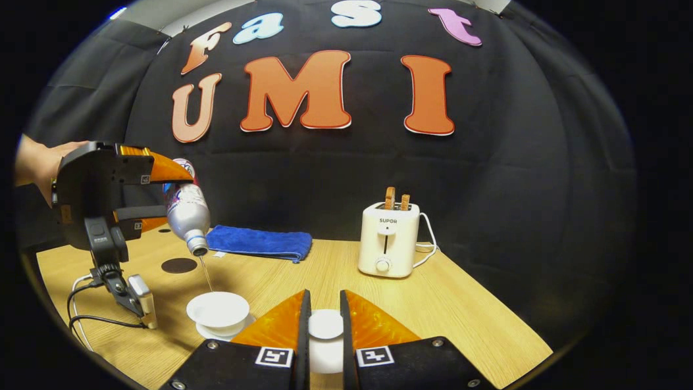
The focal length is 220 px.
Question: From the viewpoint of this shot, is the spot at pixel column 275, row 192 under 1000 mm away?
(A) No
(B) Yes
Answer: B

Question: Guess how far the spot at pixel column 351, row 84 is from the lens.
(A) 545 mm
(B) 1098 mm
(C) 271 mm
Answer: A

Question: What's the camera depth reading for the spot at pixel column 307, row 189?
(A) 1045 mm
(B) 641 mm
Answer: B

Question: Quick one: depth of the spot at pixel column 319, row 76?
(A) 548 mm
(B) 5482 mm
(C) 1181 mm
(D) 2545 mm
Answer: A

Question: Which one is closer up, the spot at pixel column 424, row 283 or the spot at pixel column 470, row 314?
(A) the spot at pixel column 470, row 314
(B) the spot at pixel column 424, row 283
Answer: A

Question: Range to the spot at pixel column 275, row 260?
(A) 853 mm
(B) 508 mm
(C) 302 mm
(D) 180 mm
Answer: B

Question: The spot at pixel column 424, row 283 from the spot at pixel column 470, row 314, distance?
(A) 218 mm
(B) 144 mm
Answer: B

